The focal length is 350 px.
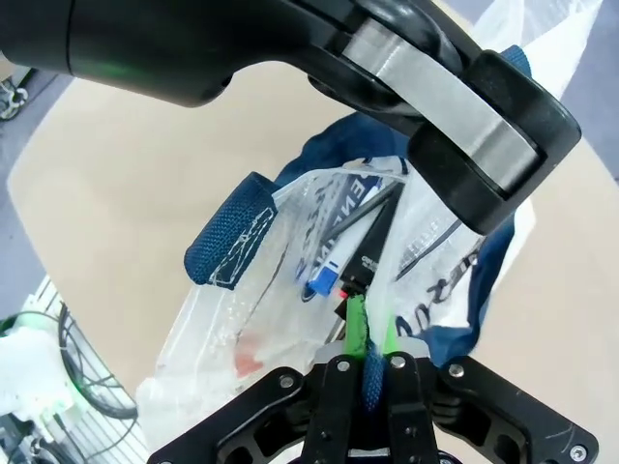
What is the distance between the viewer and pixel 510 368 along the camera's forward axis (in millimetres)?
376

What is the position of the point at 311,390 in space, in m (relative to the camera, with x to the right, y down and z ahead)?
(0.001, 0.045, 0.098)

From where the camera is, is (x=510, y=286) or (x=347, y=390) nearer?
(x=347, y=390)

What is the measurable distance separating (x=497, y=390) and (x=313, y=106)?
13.51 inches

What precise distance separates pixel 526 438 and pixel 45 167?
494 millimetres

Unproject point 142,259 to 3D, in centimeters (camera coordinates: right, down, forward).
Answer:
(-18.0, 2.2, 34.8)

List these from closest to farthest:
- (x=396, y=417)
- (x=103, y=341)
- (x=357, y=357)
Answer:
(x=396, y=417) → (x=357, y=357) → (x=103, y=341)

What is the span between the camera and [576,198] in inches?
15.30

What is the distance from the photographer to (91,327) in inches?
13.39

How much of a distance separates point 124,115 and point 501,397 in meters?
0.427

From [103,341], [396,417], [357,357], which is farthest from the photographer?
[103,341]

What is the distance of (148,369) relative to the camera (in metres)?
0.342

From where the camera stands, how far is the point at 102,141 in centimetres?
35.0

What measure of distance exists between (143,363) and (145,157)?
0.230 metres

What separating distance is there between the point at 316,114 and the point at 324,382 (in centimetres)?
32.3

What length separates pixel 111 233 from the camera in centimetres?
34.6

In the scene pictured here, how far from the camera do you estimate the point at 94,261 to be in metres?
0.343

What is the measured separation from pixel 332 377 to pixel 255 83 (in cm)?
34.8

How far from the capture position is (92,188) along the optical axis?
1.138 ft

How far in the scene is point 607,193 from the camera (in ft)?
1.301

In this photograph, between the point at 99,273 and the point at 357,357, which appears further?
the point at 99,273

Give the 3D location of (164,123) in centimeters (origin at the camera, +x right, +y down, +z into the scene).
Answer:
(-16.2, -13.0, 35.5)

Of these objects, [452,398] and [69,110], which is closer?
[452,398]
